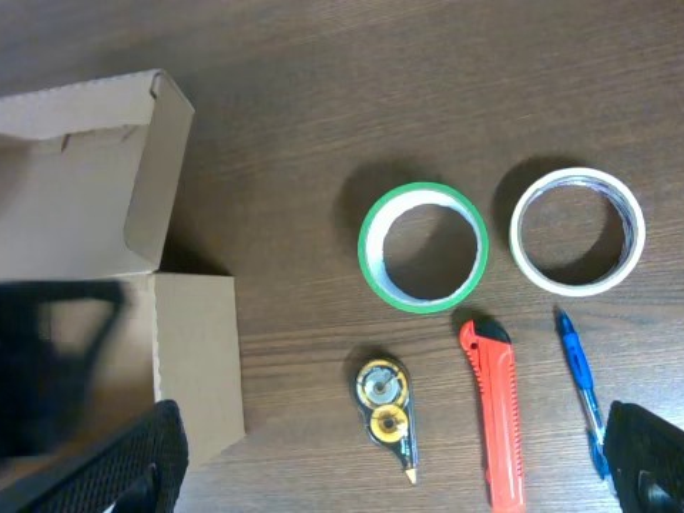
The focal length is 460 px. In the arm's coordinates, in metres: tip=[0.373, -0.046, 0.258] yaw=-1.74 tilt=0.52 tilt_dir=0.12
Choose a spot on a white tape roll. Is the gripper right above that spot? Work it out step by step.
White tape roll: at (584, 177)
Going straight down, the gripper lands at: (456, 323)
Offset right in the image ≈ 0.092 m
Offset up in the image ≈ 0.106 m
Image right, in the arm's axes = (cos(yaw), sin(yaw)) = (cos(-1.74), sin(-1.74)) = (-0.168, -0.986)
Image up, in the arm's axes = (-sin(yaw), cos(yaw)) = (0.986, -0.168)
Move = offset right × image right + offset up × image up = 0.092 × (-0.168, -0.986) + 0.106 × (0.986, -0.168) = (0.089, -0.109) m
Target = tip + move = (0.373, -0.046) + (0.089, -0.109) = (0.462, -0.155) m
Length of the move = √(0.089² + (-0.109)²) = 0.141 m
Lined up (within 0.02 m)? 0.141 ≥ 0.02, so no
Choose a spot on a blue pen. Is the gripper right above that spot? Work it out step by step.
Blue pen: at (576, 356)
Going straight down, the gripper lands at: (456, 323)
Offset right in the image ≈ 0.086 m
Offset up in the image ≈ -0.023 m
Image right, in the arm's axes = (cos(yaw), sin(yaw)) = (cos(-1.74), sin(-1.74)) = (-0.168, -0.986)
Image up, in the arm's axes = (-sin(yaw), cos(yaw)) = (0.986, -0.168)
Move = offset right × image right + offset up × image up = 0.086 × (-0.168, -0.986) + (-0.023) × (0.986, -0.168) = (-0.037, -0.081) m
Target = tip + move = (0.373, -0.046) + (-0.037, -0.081) = (0.336, -0.127) m
Length of the move = √((-0.037)² + (-0.081)²) = 0.089 m
Lined up (within 0.02 m)? 0.089 ≥ 0.02, so no
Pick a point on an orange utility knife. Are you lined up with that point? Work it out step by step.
Orange utility knife: at (483, 337)
Going straight down, the gripper lands at: (456, 323)
Offset right in the image ≈ 0.021 m
Offset up in the image ≈ -0.009 m
Image right, in the arm's axes = (cos(yaw), sin(yaw)) = (cos(-1.74), sin(-1.74)) = (-0.168, -0.986)
Image up, in the arm's axes = (-sin(yaw), cos(yaw)) = (0.986, -0.168)
Move = offset right × image right + offset up × image up = 0.021 × (-0.168, -0.986) + (-0.009) × (0.986, -0.168) = (-0.012, -0.019) m
Target = tip + move = (0.373, -0.046) + (-0.012, -0.019) = (0.361, -0.065) m
Length of the move = √((-0.012)² + (-0.019)²) = 0.022 m
Lined up (within 0.02 m)? 0.022 ≥ 0.02, so no
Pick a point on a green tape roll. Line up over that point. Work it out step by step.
Green tape roll: at (423, 193)
Going straight down, the gripper lands at: (456, 323)
Offset right in the image ≈ -0.020 m
Offset up in the image ≈ 0.093 m
Image right, in the arm's axes = (cos(yaw), sin(yaw)) = (cos(-1.74), sin(-1.74)) = (-0.168, -0.986)
Image up, in the arm's axes = (-sin(yaw), cos(yaw)) = (0.986, -0.168)
Move = offset right × image right + offset up × image up = -0.020 × (-0.168, -0.986) + 0.093 × (0.986, -0.168) = (0.095, 0.004) m
Target = tip + move = (0.373, -0.046) + (0.095, 0.004) = (0.468, -0.042) m
Length of the move = √(0.095² + 0.004²) = 0.095 m
Lined up to begin with (within 0.02 m)? 0.095 ≥ 0.02, so no
